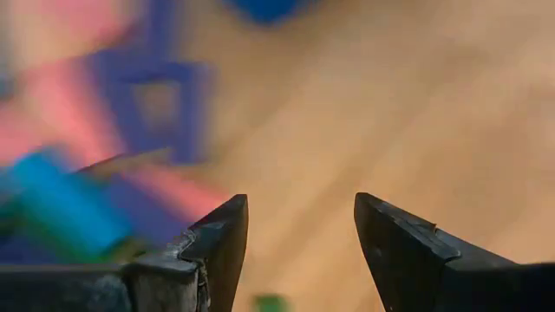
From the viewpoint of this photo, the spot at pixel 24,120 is 18 cm away.
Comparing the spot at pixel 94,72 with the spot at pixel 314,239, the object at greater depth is the spot at pixel 314,239.
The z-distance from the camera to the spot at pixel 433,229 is 8 cm.
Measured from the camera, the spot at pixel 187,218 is 20 cm away.
